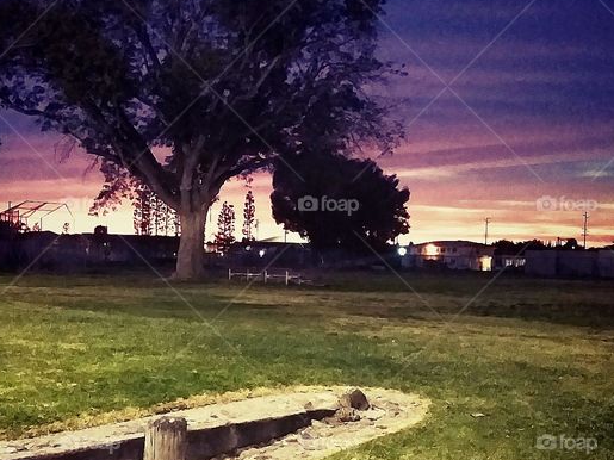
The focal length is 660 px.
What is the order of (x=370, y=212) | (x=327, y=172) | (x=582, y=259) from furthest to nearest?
(x=370, y=212)
(x=582, y=259)
(x=327, y=172)

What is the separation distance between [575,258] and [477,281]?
46.3ft

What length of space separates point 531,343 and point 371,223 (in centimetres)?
6079

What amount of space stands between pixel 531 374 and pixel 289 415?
5668 mm

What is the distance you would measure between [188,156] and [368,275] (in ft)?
67.4

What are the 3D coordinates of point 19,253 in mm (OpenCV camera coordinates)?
(-18207, 1506, 42076)

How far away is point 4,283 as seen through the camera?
27859 millimetres

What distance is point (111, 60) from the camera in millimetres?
29445

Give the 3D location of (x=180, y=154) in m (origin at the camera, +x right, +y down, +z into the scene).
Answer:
(-6.58, -3.90, 34.98)

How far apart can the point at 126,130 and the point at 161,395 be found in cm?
2652

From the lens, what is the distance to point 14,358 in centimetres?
1058

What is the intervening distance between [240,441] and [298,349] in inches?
241

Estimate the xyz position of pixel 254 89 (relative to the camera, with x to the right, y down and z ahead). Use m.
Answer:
(-2.49, -6.60, 32.12)

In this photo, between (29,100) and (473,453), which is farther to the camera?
(29,100)

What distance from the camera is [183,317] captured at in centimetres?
1790

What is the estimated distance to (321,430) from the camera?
8007 millimetres

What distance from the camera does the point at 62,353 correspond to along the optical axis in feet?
37.0

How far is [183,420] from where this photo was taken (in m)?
5.95

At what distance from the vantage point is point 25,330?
13.6 metres

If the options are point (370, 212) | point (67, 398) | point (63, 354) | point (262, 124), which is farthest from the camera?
point (370, 212)

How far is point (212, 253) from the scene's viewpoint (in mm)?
63759

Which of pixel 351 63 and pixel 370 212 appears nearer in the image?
pixel 351 63
